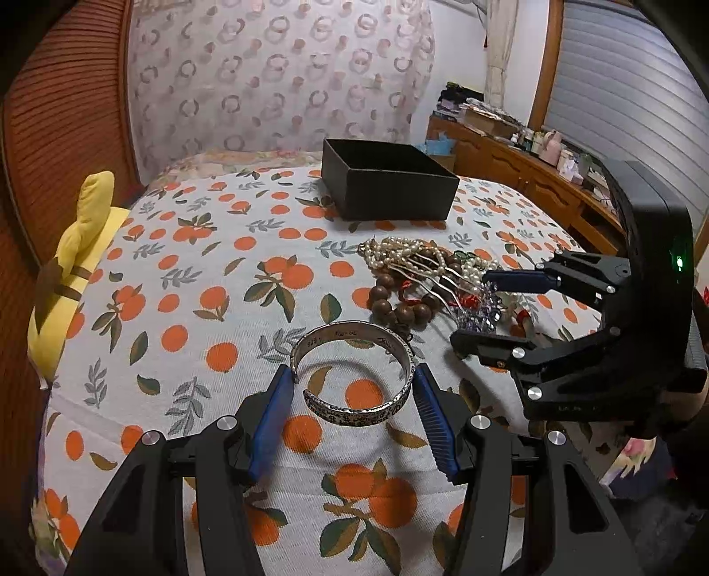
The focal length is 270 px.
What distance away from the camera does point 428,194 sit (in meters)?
0.267

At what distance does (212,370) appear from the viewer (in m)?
0.143

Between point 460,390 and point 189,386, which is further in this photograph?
point 460,390

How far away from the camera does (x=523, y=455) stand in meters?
0.062

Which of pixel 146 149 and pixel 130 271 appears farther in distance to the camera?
pixel 146 149

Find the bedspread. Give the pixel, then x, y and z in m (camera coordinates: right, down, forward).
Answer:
(186,284), at (-0.132, -0.014, 0.186)

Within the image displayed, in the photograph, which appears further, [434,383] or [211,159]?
[211,159]

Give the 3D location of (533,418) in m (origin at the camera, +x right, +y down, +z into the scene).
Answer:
(0.084, 0.055, 0.099)

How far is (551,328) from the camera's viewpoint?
203 millimetres

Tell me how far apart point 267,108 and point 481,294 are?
2.089 m

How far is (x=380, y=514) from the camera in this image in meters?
0.102

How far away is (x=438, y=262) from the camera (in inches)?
8.53

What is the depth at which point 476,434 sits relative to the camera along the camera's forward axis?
0.070m

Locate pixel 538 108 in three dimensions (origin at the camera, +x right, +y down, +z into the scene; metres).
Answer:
(1.366, -1.426, 1.279)

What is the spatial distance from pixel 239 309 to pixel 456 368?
0.499 feet

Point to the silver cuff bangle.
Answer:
[355,372]

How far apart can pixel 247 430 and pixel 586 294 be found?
0.205m

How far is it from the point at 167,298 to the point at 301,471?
156mm

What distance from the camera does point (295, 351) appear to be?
131 mm
